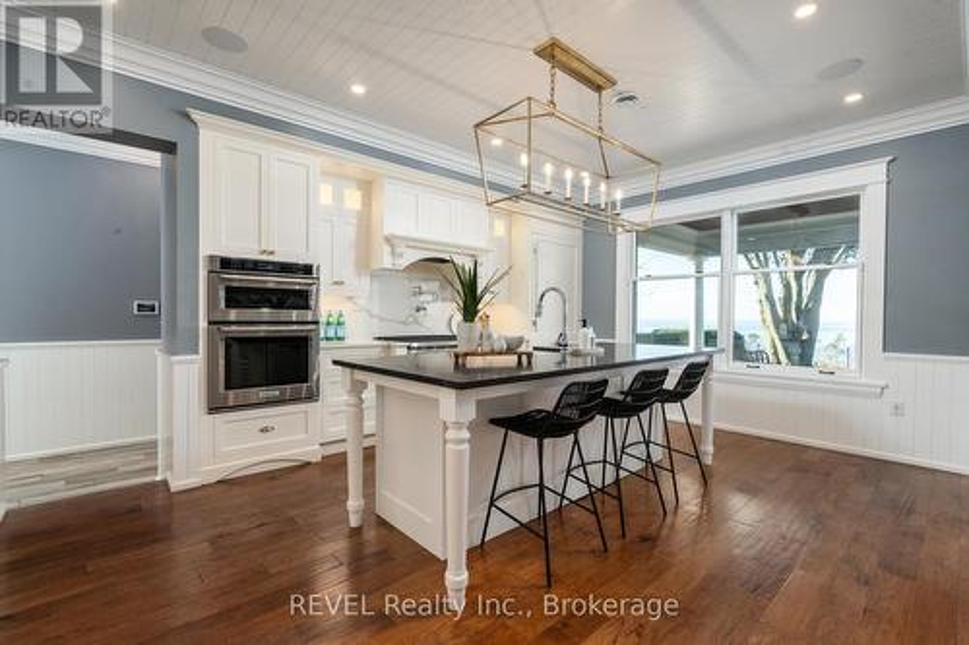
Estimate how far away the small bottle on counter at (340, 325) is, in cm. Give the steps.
Endpoints: (341, 310), (340, 341)
Actual size ~ 28.8 cm
Apparent size = sqrt((341 - 340)**2 + (341 - 310)**2) = 31 px
Focal length ~ 450 px
Depth = focal length * actual size / apparent size = 450 * 28.8 / 31 = 418.1 cm
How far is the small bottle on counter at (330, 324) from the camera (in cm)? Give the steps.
Endpoints: (330, 311), (329, 341)
Actual size ~ 27.8 cm
Apparent size = sqrt((330 - 329)**2 + (341 - 311)**2) = 30 px
Depth = focal length * actual size / apparent size = 450 * 27.8 / 30 = 417.0 cm
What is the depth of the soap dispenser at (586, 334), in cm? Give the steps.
Endpoints: (585, 318), (585, 350)
Actual size ~ 22.4 cm
Apparent size = 350 - 318 = 32 px
Depth = focal length * actual size / apparent size = 450 * 22.4 / 32 = 315.0 cm
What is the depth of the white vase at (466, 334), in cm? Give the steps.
Endpoints: (468, 321), (468, 351)
Actual size ~ 16.5 cm
Apparent size = 351 - 321 = 30 px
Depth = focal length * actual size / apparent size = 450 * 16.5 / 30 = 247.5 cm
